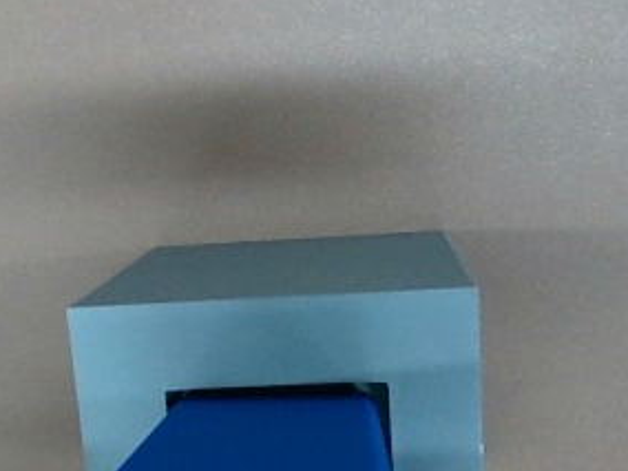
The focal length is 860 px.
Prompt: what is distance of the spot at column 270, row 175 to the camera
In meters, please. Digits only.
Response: 0.260

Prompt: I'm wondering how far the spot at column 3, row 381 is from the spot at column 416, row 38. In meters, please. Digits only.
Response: 0.168

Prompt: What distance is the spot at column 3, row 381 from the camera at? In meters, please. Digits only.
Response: 0.273

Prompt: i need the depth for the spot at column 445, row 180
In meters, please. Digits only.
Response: 0.258

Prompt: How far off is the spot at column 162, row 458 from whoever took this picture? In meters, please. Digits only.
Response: 0.141

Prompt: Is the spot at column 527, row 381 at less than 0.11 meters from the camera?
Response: No.

